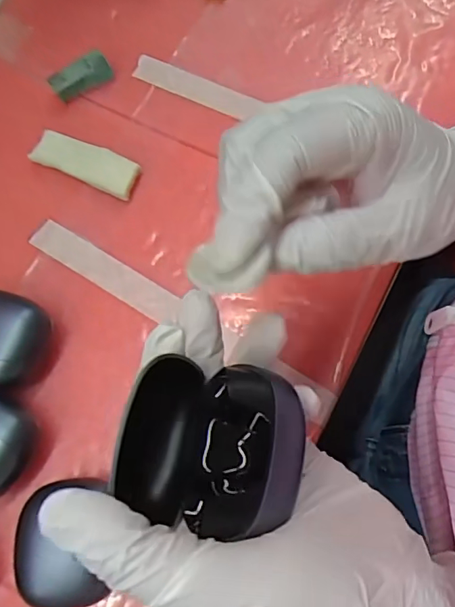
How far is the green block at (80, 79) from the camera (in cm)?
32.8
